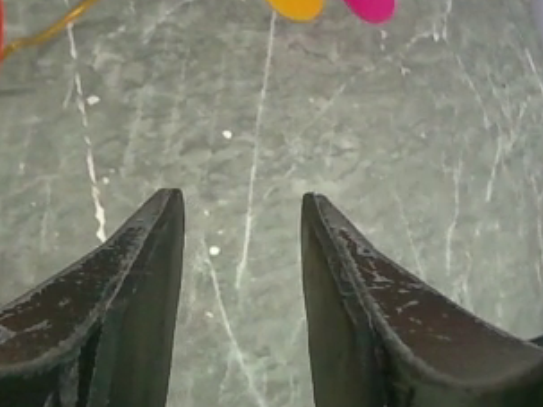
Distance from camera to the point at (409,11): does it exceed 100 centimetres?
no
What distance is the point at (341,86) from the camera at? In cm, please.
roughly 64.0 centimetres
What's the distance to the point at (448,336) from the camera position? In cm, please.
roughly 7.8 centimetres
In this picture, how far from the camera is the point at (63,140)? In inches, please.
roughly 18.9 inches
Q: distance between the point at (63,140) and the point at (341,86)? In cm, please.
roughly 27.0 centimetres
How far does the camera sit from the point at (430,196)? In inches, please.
roughly 26.4 inches
